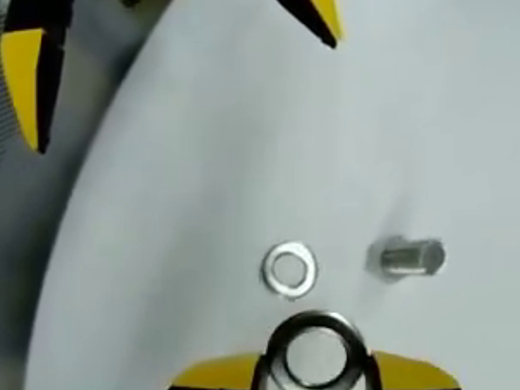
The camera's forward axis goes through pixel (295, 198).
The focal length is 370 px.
**Question:** Using the camera axes x right, y down, z forward, what are the x, y, z coordinates of the small washer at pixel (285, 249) in meters?
**Answer:** (-0.010, 0.034, 0.229)

